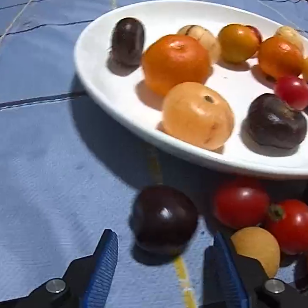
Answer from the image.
[INFO] breadth of the dark plum at pixel [164, 218]: 0.030 m
[INFO] line length the tan fruit at pixel [256, 249] to the dark plum at pixel [164, 218]: 0.042 m
[INFO] the tan fruit at pixel [256, 249] observed depth: 0.101 m
